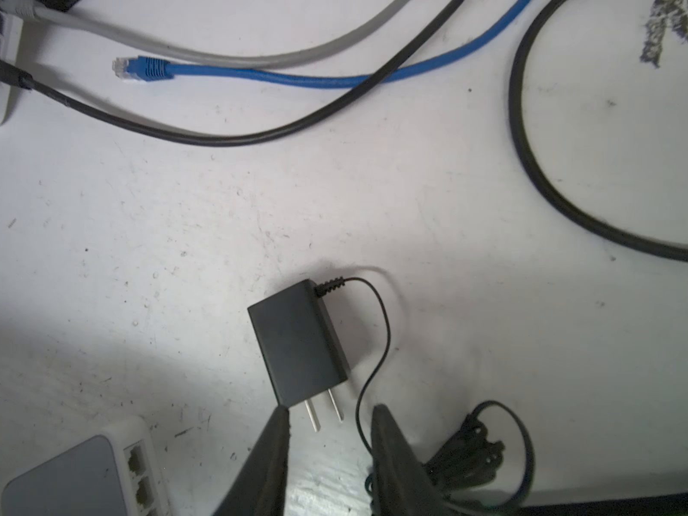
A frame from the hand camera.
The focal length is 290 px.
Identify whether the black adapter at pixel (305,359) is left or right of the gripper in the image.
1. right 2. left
2

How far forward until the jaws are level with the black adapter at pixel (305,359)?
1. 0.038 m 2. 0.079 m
1

